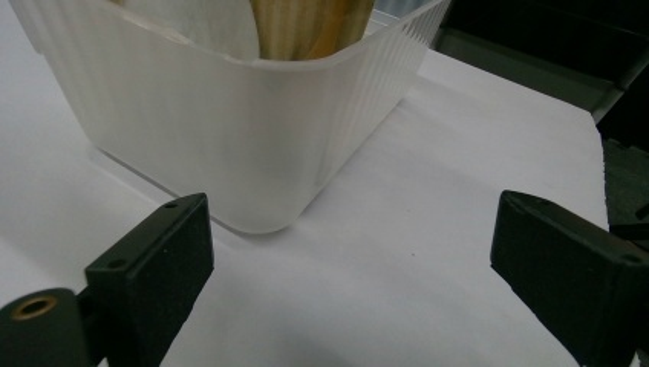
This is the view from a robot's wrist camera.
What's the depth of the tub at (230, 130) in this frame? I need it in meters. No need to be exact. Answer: Maybe 0.11 m.
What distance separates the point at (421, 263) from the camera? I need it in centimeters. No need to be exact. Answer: It's about 17 cm away.
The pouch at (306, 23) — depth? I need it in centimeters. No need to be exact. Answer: Close to 12 cm.
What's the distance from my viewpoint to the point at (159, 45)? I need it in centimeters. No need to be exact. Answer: About 10 cm.
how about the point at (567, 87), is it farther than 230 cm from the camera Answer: No
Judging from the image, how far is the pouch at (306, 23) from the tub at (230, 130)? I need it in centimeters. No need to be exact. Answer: 5 cm
